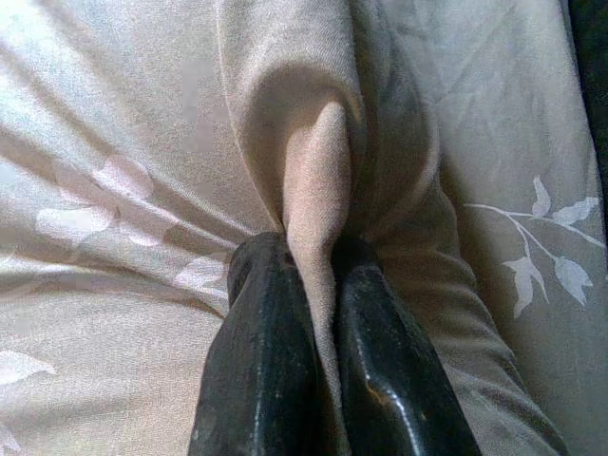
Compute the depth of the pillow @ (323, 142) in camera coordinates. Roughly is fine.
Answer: 0.07 metres from the camera.
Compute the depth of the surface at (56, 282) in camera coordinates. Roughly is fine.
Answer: 0.11 metres from the camera.
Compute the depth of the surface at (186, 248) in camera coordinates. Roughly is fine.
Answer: 0.10 metres from the camera.
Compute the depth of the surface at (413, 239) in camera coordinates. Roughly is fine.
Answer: 0.12 metres from the camera.
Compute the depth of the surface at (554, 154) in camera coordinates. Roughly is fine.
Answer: 0.20 metres from the camera.
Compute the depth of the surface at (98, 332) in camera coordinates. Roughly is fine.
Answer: 0.10 metres from the camera.
